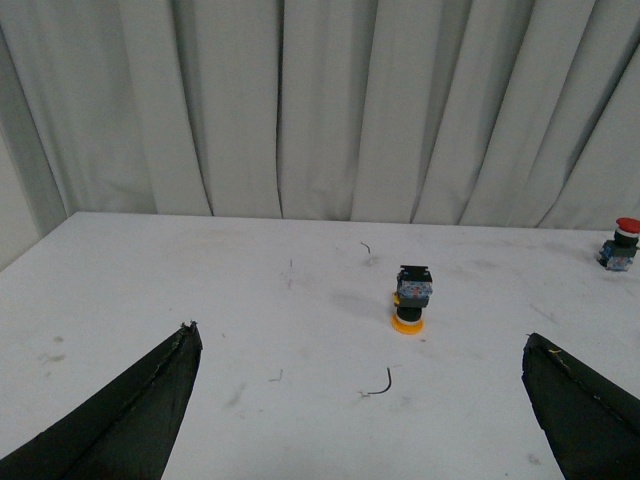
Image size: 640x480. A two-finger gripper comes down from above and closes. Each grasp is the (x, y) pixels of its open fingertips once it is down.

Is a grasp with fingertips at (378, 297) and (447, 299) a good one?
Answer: Yes

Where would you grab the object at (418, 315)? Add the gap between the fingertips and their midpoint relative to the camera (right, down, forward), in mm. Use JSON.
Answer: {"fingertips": [[392, 281], [432, 310]], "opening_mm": 64, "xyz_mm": [104, 57, 458]}

